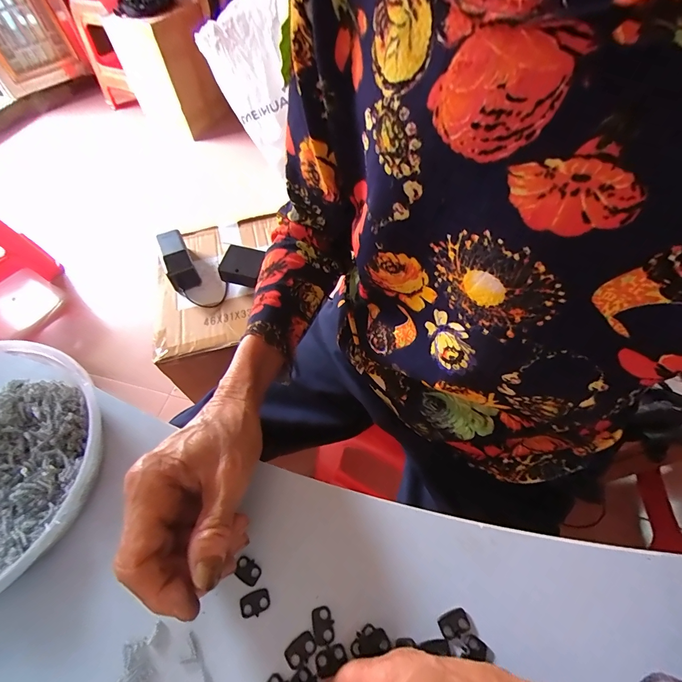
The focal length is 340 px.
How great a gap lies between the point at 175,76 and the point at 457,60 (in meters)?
2.069

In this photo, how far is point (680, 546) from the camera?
72.0 centimetres

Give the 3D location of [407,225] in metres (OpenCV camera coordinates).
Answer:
(0.044, -0.077, 0.227)

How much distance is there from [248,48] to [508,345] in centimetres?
125.7

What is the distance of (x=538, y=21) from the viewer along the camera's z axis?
0.126 m

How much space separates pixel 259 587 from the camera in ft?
0.725

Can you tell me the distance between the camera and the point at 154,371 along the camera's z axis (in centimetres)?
164.4

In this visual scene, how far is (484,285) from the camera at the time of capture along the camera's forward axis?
20.5 centimetres

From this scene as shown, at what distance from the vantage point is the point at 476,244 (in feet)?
0.642

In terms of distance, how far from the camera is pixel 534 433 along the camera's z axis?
0.312 metres

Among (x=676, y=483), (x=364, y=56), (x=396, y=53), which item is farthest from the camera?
(x=676, y=483)

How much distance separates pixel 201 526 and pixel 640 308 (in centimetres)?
26.2

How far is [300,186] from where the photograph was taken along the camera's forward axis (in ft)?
1.086

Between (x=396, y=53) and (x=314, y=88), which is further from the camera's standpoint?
(x=314, y=88)

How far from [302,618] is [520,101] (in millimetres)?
299

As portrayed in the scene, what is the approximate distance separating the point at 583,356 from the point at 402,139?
176 mm

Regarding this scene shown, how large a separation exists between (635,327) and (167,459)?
0.892 ft

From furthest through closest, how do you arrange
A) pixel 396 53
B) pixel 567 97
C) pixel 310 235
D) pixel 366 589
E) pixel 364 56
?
pixel 310 235, pixel 366 589, pixel 364 56, pixel 396 53, pixel 567 97

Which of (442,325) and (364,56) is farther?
(442,325)

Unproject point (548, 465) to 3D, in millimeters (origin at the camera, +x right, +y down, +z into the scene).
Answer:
(198, 118, 325)

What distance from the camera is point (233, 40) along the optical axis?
1020 mm

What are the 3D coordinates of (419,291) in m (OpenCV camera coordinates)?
(0.062, -0.039, 0.268)
